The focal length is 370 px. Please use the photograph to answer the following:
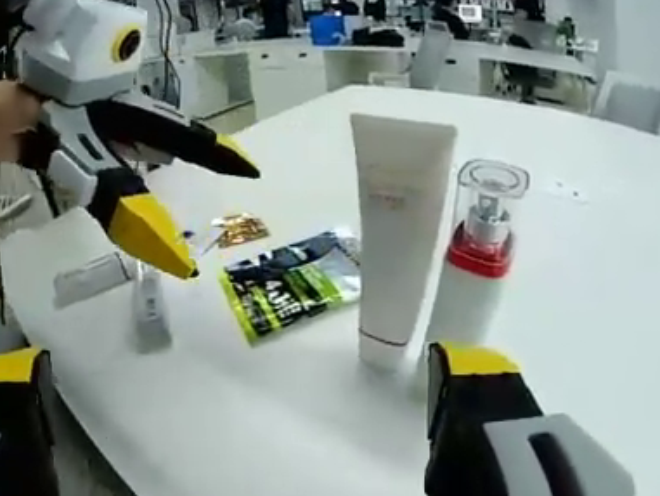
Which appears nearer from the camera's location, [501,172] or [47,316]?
[501,172]

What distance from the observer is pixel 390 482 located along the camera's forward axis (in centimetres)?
20.4

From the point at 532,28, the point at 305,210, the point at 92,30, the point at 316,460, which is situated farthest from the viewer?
the point at 532,28

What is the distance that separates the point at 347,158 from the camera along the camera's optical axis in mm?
642

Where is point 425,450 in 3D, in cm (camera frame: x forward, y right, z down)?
(22.2, 7.3, 14.0)

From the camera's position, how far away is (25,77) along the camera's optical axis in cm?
14.9

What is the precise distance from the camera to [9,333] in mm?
270

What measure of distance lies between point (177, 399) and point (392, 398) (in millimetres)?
163

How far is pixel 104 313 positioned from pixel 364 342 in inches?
10.26

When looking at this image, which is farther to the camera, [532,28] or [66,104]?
[532,28]

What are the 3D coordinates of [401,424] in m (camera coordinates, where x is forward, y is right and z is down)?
(0.241, 0.057, 0.127)

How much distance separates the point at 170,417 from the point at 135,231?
0.166m

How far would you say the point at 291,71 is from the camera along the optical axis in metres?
2.736

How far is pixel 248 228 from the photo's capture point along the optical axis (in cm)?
45.8

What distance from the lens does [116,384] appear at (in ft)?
0.843

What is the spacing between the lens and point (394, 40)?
2.364 meters

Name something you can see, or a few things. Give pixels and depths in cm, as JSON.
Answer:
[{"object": "green sachet", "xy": [288, 287], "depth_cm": 36.1}, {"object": "white tube", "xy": [397, 233], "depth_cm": 21.7}, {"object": "pump bottle", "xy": [473, 259], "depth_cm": 18.7}]

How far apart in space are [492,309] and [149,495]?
0.792 feet
